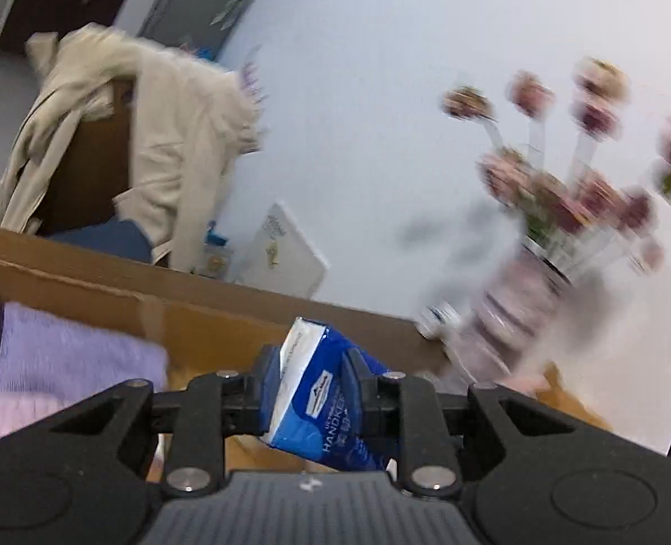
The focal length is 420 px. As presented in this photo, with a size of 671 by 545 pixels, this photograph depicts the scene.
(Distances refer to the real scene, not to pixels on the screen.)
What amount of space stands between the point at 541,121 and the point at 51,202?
1.084 meters

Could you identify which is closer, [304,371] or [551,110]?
[304,371]

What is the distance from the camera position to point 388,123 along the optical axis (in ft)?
3.711

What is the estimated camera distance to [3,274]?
237mm

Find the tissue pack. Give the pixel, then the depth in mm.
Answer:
(315, 402), 139 mm

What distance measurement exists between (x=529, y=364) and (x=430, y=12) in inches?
40.53

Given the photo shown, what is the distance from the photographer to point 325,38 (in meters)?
1.494

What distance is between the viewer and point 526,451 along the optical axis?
0.065 metres

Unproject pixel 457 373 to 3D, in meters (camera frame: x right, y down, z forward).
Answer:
(0.198, 0.165, 0.647)

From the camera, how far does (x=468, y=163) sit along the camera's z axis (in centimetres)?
90.8

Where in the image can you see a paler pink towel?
(18,416)

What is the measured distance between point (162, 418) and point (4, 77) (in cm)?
401.8

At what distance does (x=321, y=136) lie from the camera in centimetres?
137.1

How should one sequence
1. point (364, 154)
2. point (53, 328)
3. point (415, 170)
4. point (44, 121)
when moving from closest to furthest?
point (53, 328) < point (44, 121) < point (415, 170) < point (364, 154)

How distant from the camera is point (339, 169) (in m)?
1.261

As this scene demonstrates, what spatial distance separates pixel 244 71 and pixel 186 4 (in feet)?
2.546

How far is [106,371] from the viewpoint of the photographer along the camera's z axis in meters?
0.263

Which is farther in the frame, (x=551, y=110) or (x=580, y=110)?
(x=551, y=110)

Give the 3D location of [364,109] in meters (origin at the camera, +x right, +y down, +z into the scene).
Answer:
(0.095, -0.502, 1.223)

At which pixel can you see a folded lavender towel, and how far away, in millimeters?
(74,357), 251 millimeters
